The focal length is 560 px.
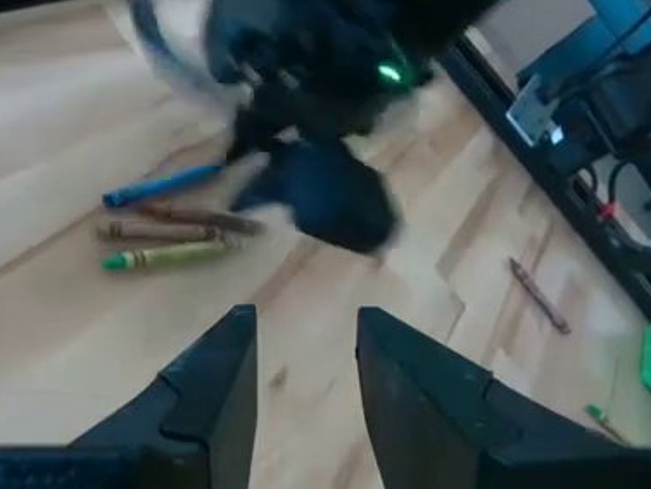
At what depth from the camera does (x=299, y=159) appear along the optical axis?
264mm

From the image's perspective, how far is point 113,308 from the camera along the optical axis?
28.0 cm

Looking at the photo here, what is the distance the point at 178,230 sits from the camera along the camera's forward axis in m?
0.328

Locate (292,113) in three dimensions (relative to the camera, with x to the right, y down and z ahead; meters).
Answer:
(-0.017, -0.067, 0.283)

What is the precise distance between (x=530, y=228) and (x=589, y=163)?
4.85 inches

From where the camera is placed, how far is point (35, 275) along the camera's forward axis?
261 mm

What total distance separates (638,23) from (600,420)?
0.698 m

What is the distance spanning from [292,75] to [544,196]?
514mm

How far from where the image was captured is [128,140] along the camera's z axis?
33.4 centimetres

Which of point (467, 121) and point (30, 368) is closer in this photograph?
point (30, 368)

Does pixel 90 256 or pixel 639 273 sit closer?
pixel 90 256

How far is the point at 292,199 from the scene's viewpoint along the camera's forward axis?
259 mm

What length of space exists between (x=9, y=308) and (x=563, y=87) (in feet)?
2.429

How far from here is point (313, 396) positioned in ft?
1.119

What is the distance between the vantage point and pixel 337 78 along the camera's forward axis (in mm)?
269

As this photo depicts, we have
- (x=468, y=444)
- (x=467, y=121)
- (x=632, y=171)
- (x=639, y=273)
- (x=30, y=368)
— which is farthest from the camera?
(x=632, y=171)

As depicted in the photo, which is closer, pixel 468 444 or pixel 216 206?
pixel 468 444

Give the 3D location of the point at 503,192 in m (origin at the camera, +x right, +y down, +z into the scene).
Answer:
(0.190, -0.056, 0.631)

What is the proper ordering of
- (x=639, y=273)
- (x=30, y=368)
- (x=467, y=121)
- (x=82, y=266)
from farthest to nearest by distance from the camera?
(x=639, y=273)
(x=467, y=121)
(x=82, y=266)
(x=30, y=368)

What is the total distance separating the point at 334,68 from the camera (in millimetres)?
264

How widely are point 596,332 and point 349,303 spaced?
347 millimetres

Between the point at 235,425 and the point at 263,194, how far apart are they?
10.53 inches

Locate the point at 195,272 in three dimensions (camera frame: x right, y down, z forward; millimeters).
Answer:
(-77, 16, 324)
